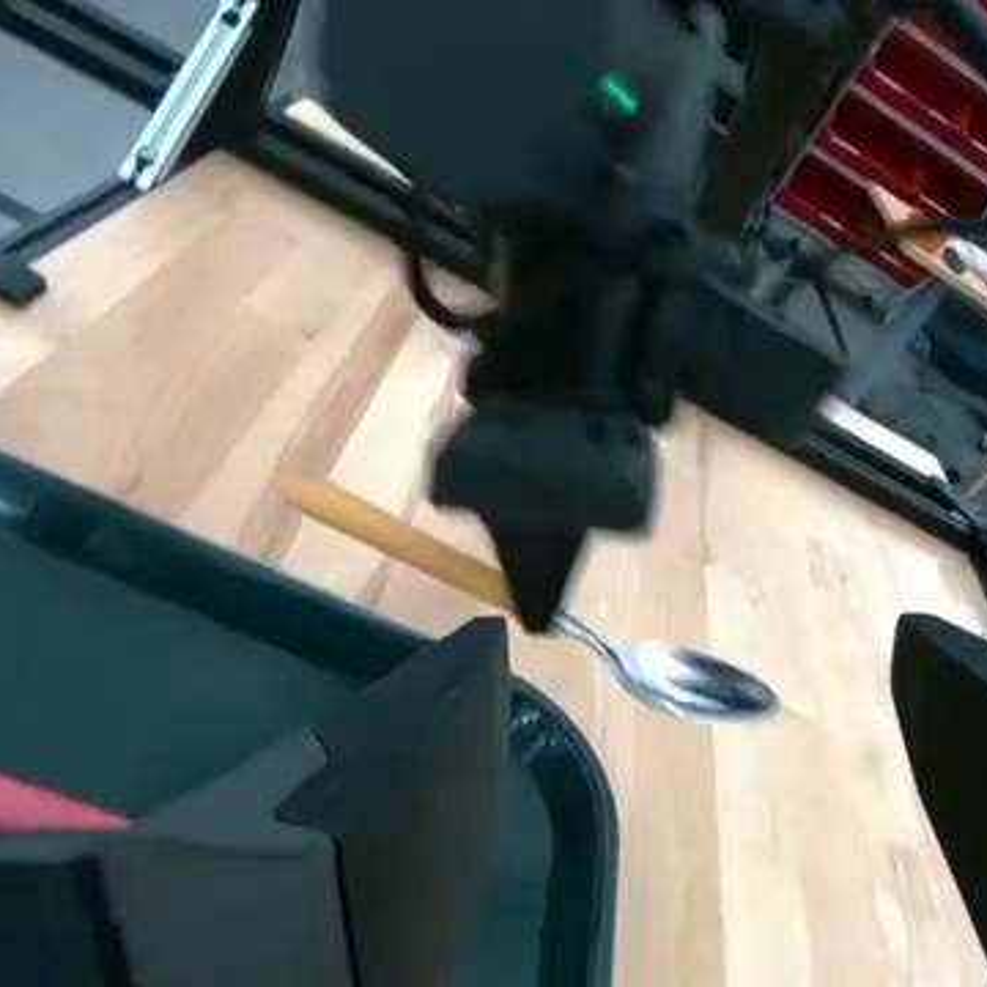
Tap the orange-yellow handle at (464,577) on its left side, camera view. Does the orange-yellow handle at (464,577) end up closer or farther, relative to the spoon at (678,681)? -> Closer.
Which side of the orange-yellow handle at (464,577) is its near side to the gripper, right or left, as the camera sees it? -> Right.
Within the frame, could more equal-width items be lined up side by side to the right of the spoon at (678,681) than to its left? -> No.
